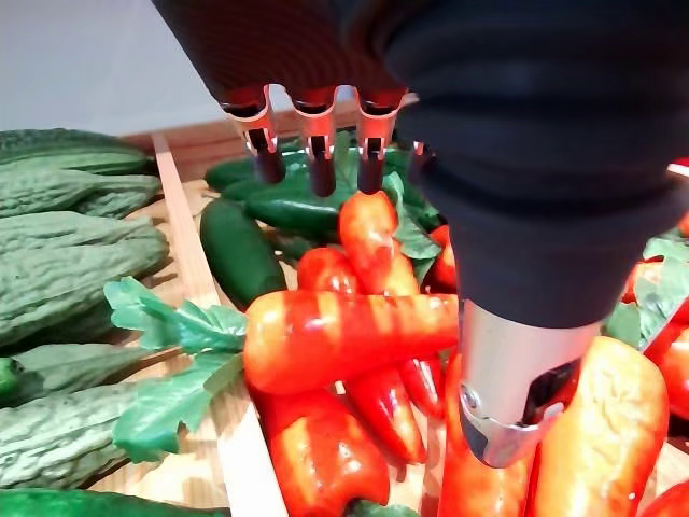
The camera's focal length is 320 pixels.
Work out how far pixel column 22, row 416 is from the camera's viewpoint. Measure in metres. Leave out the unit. 0.141
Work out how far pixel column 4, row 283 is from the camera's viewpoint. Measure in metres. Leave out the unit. 0.156
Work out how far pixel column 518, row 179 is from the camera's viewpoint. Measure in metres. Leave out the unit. 0.050
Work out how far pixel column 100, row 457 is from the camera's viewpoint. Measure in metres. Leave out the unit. 0.148
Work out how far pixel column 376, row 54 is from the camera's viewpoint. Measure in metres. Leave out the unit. 0.063
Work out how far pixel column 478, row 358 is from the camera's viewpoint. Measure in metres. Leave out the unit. 0.073
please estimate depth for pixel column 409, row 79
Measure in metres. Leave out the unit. 0.057
